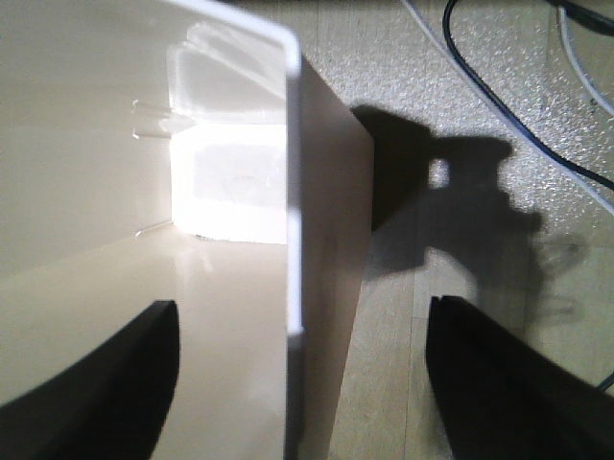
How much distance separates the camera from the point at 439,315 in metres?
0.124

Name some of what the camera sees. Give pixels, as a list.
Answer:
- bin wall [326, 241]

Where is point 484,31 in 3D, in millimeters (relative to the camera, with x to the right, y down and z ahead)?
(180, -185, 483)

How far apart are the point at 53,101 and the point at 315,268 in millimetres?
295

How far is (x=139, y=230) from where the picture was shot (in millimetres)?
537

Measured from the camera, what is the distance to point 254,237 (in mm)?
616

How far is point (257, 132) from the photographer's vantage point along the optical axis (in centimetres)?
58.3

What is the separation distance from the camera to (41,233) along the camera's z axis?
39.9 cm

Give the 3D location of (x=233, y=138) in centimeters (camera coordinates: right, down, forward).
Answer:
(-9.1, -9.4, 59.4)

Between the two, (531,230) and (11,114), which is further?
(531,230)

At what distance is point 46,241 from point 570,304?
20.75 inches

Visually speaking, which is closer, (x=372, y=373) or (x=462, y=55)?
(x=462, y=55)

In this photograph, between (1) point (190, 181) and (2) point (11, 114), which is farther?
(1) point (190, 181)

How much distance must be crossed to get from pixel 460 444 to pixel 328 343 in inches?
4.25

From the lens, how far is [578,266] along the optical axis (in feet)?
1.689

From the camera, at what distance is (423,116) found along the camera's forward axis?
0.514m

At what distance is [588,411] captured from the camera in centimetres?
6.9

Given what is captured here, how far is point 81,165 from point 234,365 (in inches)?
9.22
